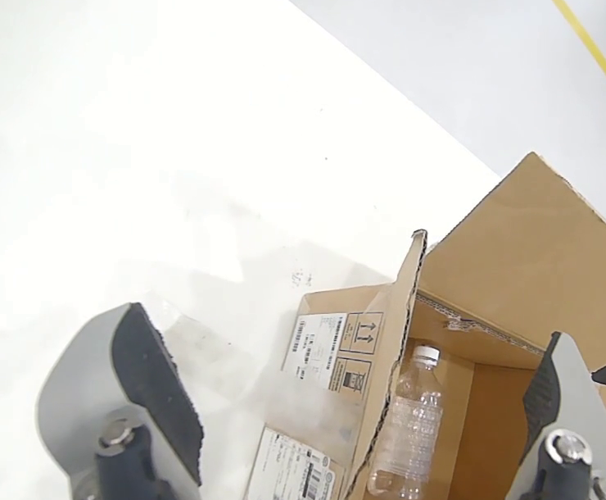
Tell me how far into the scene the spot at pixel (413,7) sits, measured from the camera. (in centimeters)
About 148 cm.
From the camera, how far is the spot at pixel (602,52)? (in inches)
About 86 in.
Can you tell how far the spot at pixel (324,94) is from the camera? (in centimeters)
About 47 cm.
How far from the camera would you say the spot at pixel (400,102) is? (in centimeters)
About 52 cm.
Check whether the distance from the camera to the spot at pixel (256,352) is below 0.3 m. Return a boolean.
False
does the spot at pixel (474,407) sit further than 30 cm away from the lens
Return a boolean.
True
